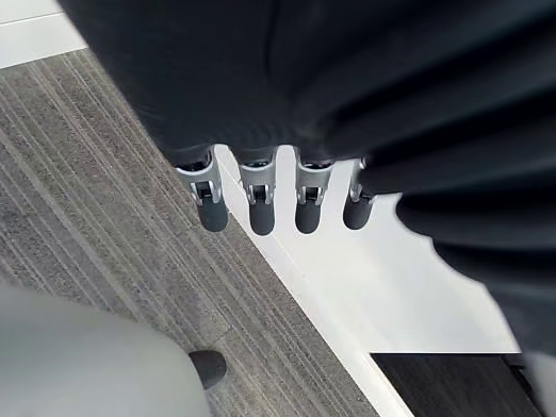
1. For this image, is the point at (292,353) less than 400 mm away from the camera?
No.
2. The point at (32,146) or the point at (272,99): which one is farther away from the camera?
The point at (32,146).
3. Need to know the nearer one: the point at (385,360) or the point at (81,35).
The point at (81,35).
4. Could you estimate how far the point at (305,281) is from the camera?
About 733 mm.
